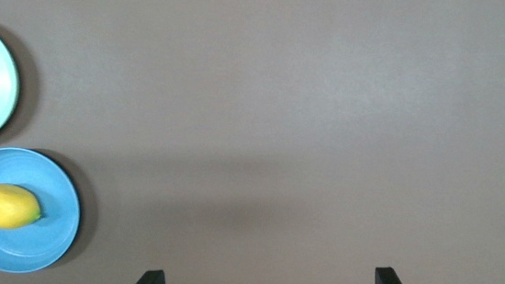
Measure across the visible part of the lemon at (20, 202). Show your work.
Physical size ≈ 6.2 cm
Opposite edges: (20, 187), (20, 227)
Apparent size = 227 - 187 = 40 px
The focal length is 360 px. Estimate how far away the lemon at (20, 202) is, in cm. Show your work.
Distance from the camera = focal length × physical size / apparent size = 360 × 6.2 / 40 = 55.8 cm
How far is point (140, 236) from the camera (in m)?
0.577
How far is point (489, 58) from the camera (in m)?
0.537
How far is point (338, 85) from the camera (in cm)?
54.7
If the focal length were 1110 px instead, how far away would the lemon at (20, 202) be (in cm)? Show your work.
Distance from the camera = focal length × physical size / apparent size = 1110 × 6.2 / 40 = 172.1 cm
